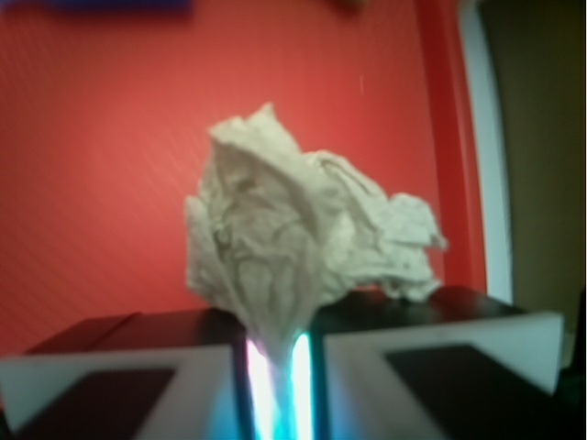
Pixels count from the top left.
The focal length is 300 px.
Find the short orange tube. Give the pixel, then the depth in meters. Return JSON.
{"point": null, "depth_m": null}
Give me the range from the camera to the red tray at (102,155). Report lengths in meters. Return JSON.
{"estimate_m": 0.152}
